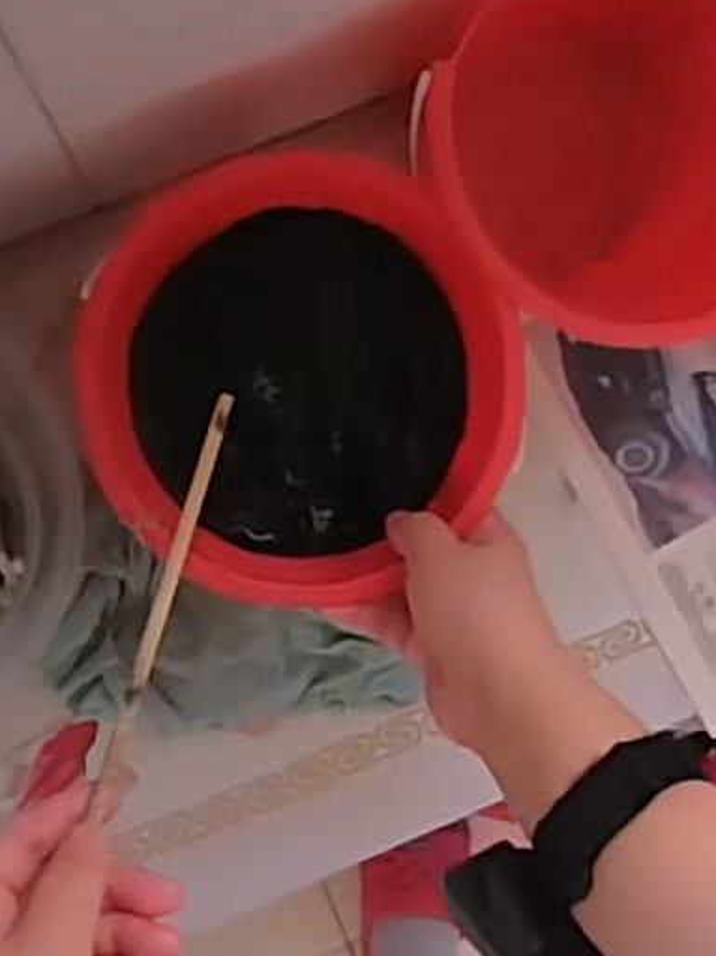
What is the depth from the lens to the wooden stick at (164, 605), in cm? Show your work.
Edge pixels: (229, 396), (95, 820)
Physical size across the line of sight ≈ 16.7 cm
Apparent size = √((229 − 95)² + (820 − 396)²) = 445 px
Focal length ≈ 1180 px
Depth = focal length × physical size ÷ apparent size = 1180 × 16.7 ÷ 445 = 44.3 cm
